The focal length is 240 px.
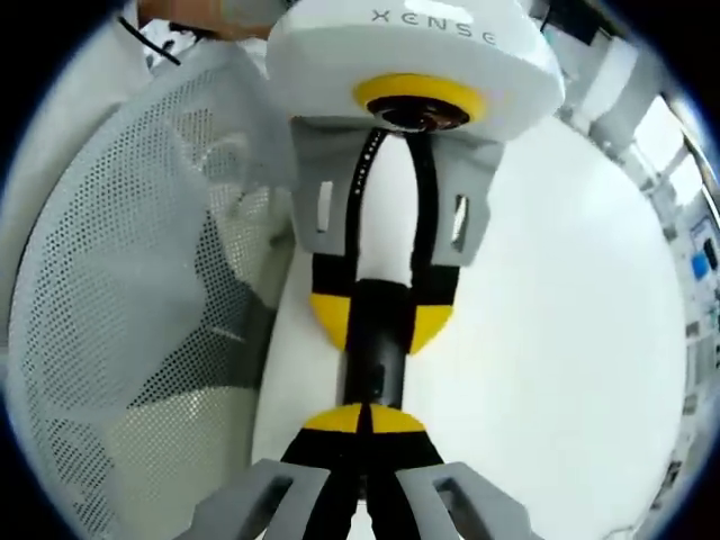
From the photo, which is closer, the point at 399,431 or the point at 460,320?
the point at 399,431

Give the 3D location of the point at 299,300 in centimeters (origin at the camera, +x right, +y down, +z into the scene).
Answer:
(-4.6, 1.2, 17.5)

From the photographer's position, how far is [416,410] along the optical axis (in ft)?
0.526

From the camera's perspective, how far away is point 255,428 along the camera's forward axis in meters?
0.145

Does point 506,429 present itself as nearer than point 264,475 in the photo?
No

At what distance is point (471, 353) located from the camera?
17.5 cm

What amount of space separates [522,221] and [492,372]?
17.4 cm

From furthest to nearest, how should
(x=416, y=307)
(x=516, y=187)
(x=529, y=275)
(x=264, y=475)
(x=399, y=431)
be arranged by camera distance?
(x=516, y=187)
(x=529, y=275)
(x=416, y=307)
(x=399, y=431)
(x=264, y=475)

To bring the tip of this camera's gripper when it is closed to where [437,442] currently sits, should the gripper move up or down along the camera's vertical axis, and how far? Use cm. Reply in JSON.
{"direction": "down", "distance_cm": 6.9}

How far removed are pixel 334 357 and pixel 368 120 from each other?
146mm

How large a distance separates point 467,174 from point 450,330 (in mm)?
126

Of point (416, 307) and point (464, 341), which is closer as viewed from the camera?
point (416, 307)

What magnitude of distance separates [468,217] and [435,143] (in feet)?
0.126

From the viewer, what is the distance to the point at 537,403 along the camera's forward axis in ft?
0.523

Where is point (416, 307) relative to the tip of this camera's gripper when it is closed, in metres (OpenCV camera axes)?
(0.020, -0.043, 0.003)

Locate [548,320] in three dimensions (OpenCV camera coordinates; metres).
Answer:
(0.190, 0.035, 0.185)

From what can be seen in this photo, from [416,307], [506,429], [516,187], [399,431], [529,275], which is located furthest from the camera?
[516,187]

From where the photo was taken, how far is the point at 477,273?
19.8 cm

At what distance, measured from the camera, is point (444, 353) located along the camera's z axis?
0.572 feet

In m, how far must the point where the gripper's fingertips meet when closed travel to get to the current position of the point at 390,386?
0.022

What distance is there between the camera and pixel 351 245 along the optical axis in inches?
4.79

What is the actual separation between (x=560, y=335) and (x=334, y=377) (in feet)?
0.750

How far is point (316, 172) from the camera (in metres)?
0.100

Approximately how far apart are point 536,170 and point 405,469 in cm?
39.7

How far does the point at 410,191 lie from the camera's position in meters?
0.223

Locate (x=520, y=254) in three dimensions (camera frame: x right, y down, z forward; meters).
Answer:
(0.166, -0.032, 0.207)

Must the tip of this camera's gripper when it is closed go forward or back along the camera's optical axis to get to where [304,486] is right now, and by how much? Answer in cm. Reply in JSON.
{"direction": "back", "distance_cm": 8.1}
